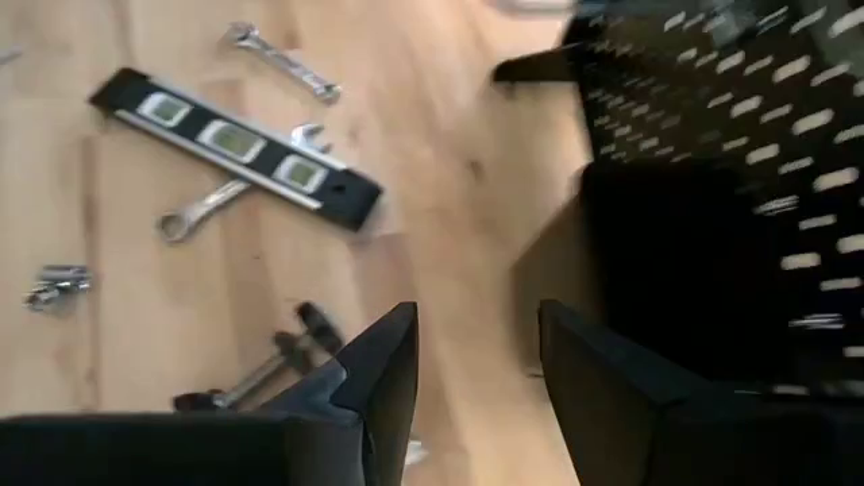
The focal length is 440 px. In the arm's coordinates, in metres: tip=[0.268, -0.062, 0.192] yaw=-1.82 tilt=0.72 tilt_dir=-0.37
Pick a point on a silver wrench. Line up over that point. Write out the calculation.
Silver wrench: at (245, 35)
Where the gripper would land: (423, 373)
Error right in the image ≈ -0.157 m
Error up in the image ≈ 0.271 m
Image right, in the arm's axes = (cos(yaw), sin(yaw)) = (cos(-1.82), sin(-1.82)) = (-0.247, -0.969)
Image up, in the arm's axes = (-sin(yaw), cos(yaw)) = (0.969, -0.247)
Move = error right × image right + error up × image up = -0.157 × (-0.247, -0.969) + 0.271 × (0.969, -0.247) = (0.301, 0.085) m
New position = tip + move = (0.268, -0.062) + (0.301, 0.085) = (0.569, 0.023) m
Distance to move = √(0.301² + 0.085²) = 0.313 m
Lined up already (within 0.02 m)? 0.313 ≥ 0.02, so no
